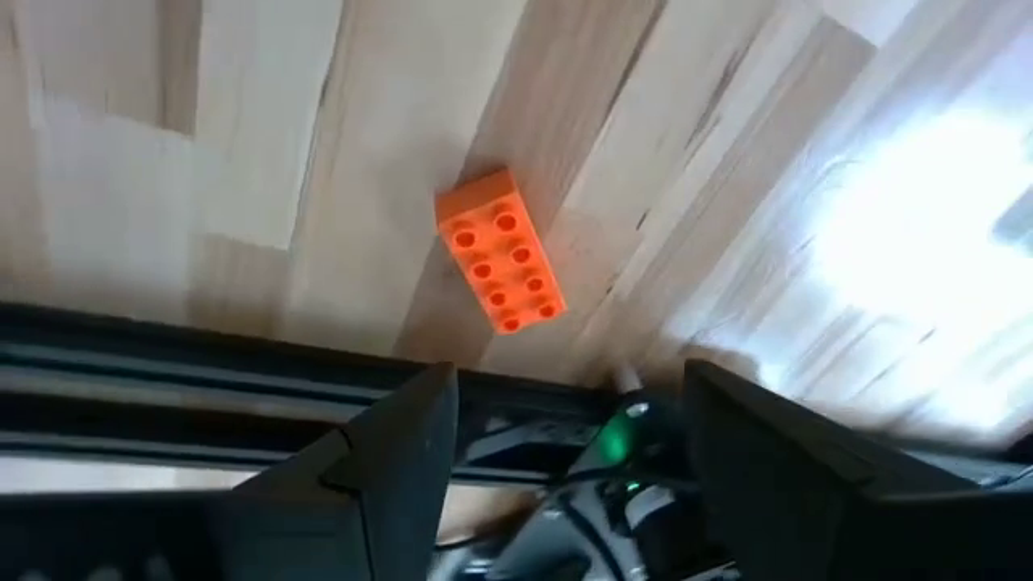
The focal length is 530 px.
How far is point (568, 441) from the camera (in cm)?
29.9
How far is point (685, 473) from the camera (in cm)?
28.0
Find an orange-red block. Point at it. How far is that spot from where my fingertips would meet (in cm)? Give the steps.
Where the fingertips would meet: at (578, 381), depth ≈ 10.9 cm
Orange-red block: at (486, 226), depth ≈ 19.7 cm
Forward = object depth - fingertip depth = 19.7 - 10.9 = 8.8 cm
Right of the fingertips ≈ -2.6 cm
Down from the fingertips ≈ -4.3 cm
Straight-line distance = sqrt(forward^2 + right^2 + down^2) = sqrt(8.8^2 + (-2.6)^2 + (-4.3)^2) = 10.1 cm
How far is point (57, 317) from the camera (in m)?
0.211
